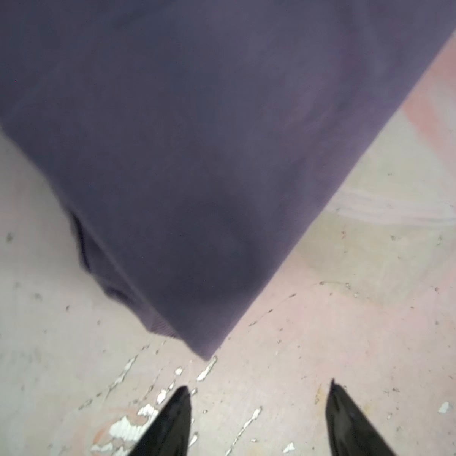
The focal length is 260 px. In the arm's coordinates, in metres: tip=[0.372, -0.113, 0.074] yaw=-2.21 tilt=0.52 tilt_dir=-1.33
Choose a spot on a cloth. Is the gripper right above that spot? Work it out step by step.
Cloth: at (197, 117)
Going straight down, the gripper lands at: (227, 321)
Error right in the picture ≈ -0.015 m
Error up in the picture ≈ 0.104 m
Picture right, in the arm's axes = (cos(yaw), sin(yaw)) = (cos(-2.21), sin(-2.21)) = (-0.597, -0.803)
Picture up, in the arm's axes = (-sin(yaw), cos(yaw)) = (0.803, -0.597)
Move = error right × picture right + error up × picture up = -0.015 × (-0.597, -0.803) + 0.104 × (0.803, -0.597) = (0.092, -0.050) m
Target = tip + move = (0.372, -0.113) + (0.092, -0.050) = (0.464, -0.163) m
Distance to move = √(0.092² + (-0.050)²) = 0.105 m
Lined up (within 0.02 m)? 0.105 ≥ 0.02, so no
